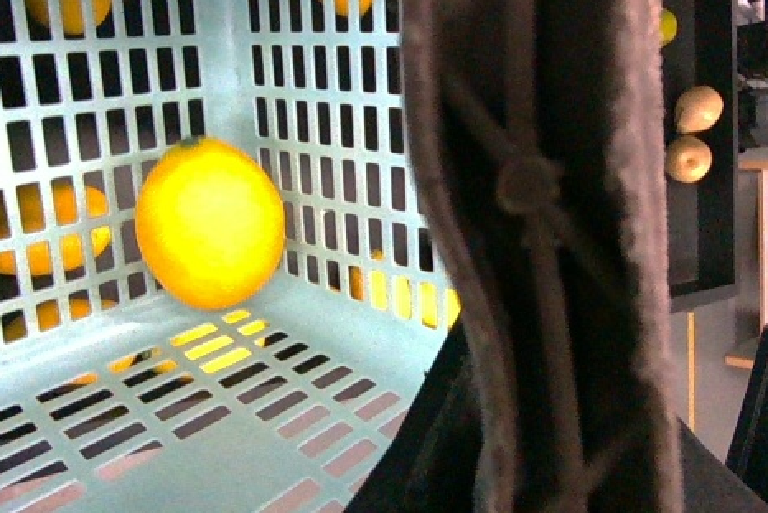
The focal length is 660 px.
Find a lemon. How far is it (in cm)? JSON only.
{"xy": [211, 215], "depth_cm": 30.9}
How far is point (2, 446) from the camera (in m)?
0.262
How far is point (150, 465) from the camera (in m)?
0.250
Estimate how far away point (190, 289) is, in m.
0.317
